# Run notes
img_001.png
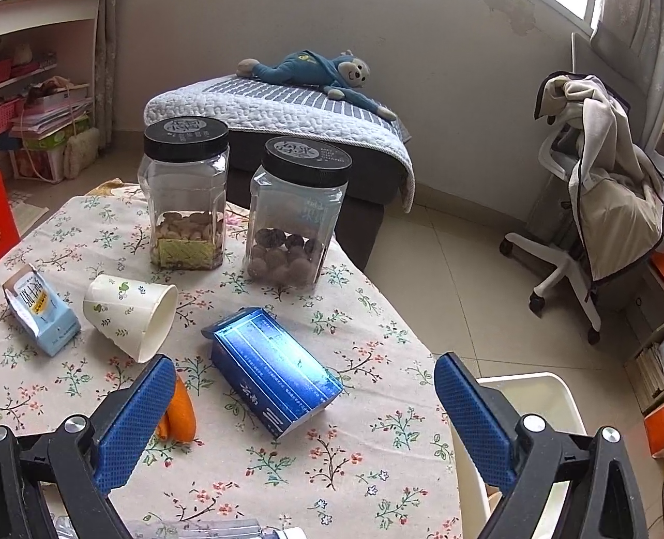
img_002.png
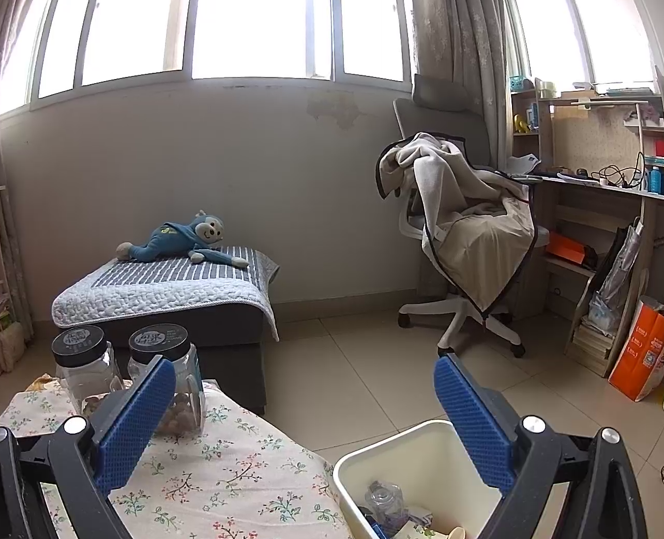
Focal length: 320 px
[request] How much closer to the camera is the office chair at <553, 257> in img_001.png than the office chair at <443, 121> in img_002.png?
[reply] 21.9 centimeters
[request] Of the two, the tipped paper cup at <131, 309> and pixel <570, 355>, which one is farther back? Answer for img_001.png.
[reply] pixel <570, 355>
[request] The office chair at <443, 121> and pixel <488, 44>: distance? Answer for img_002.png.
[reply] roughly 52.8 centimeters
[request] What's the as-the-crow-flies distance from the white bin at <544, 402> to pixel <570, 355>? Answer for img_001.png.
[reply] roughly 65.2 centimeters
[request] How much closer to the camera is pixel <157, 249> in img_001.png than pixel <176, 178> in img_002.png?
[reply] 76.8 centimeters
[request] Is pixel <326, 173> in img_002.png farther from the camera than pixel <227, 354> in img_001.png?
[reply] yes
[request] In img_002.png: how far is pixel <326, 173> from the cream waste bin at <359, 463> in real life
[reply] roughly 112.9 centimeters
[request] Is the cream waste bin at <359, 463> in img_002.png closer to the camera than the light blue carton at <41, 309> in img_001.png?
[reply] no
